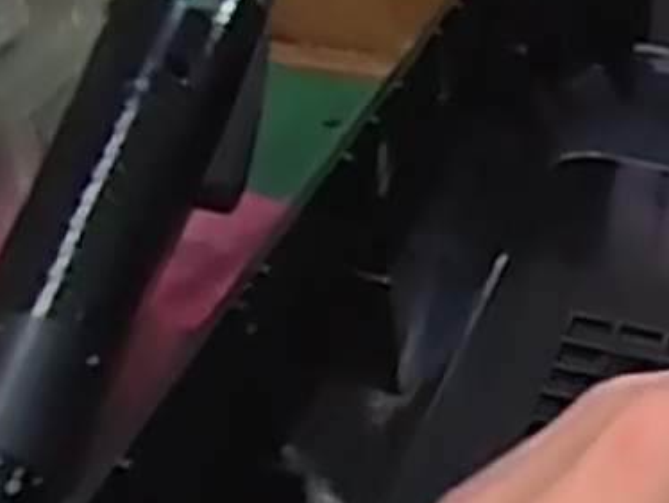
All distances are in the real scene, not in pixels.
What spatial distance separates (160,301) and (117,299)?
0.246ft

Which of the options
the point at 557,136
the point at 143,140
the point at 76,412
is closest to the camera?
the point at 76,412

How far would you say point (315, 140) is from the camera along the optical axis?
51.6cm

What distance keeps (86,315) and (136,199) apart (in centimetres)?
3.5

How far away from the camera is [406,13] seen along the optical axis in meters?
1.06

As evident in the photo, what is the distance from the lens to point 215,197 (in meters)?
0.35

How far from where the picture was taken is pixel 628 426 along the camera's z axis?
0.681ft

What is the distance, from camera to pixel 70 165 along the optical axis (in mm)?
327

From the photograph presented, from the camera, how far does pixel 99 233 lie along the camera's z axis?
320 millimetres

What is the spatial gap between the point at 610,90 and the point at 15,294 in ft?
0.74

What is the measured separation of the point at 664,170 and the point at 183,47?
0.18 meters

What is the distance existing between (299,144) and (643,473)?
329 millimetres

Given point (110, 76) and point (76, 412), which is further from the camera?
point (110, 76)

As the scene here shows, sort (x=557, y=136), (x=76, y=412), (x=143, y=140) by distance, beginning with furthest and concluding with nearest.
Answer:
(x=557, y=136) → (x=143, y=140) → (x=76, y=412)

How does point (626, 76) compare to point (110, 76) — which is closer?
point (110, 76)

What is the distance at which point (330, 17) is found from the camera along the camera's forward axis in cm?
111.2

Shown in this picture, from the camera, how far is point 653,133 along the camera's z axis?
444 mm

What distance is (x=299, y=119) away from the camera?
515 millimetres

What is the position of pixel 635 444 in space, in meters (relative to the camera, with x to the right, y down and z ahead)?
(0.045, 0.029, 0.205)

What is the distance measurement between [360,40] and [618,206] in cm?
67.5

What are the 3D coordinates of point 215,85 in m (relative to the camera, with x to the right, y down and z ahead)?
(-0.029, -0.041, 0.352)

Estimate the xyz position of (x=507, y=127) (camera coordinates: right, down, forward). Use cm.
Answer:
(5.4, -3.8, 43.9)
